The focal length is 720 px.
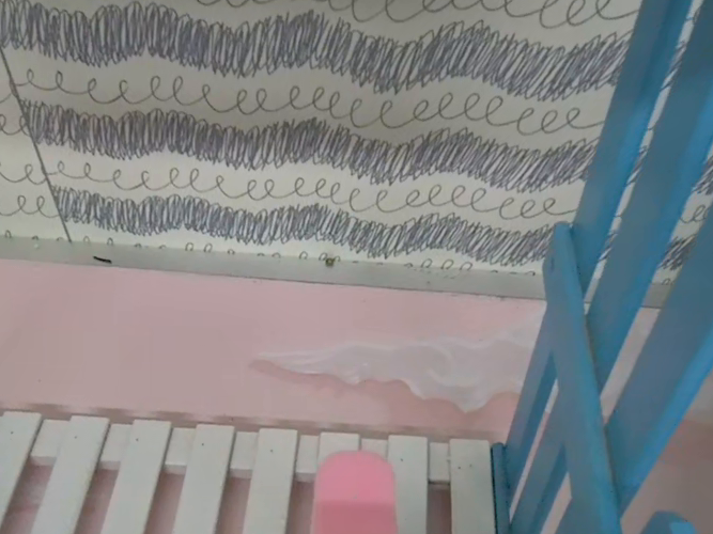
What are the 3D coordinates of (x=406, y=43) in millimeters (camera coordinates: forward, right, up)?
(380, 25, 102)

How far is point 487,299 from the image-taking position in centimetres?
43.5

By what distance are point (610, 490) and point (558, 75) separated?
25.4 cm

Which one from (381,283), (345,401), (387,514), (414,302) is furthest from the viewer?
(381,283)

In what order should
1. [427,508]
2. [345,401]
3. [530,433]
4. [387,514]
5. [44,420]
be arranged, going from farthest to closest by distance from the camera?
[345,401] → [44,420] → [427,508] → [530,433] → [387,514]

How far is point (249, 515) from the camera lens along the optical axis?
1.015 ft

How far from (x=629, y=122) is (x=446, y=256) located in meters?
0.263

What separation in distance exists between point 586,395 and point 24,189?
0.384 m

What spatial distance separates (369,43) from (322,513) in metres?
0.305

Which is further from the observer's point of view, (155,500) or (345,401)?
(345,401)

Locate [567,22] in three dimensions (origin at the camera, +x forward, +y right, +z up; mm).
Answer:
(369, 102, 107)

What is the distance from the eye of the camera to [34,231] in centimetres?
48.1

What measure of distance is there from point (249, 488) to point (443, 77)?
0.219m

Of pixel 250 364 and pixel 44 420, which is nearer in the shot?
pixel 44 420

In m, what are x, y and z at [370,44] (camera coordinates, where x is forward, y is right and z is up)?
(0.381, 0.007, 0.102)

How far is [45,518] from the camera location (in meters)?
0.305

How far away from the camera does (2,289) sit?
1.410 ft

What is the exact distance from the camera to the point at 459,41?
377 mm

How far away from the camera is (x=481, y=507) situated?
1.030 feet

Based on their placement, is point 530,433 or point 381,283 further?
point 381,283

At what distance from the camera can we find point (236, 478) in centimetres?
32.9

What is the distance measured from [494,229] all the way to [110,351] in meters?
0.238

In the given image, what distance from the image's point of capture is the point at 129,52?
0.395m
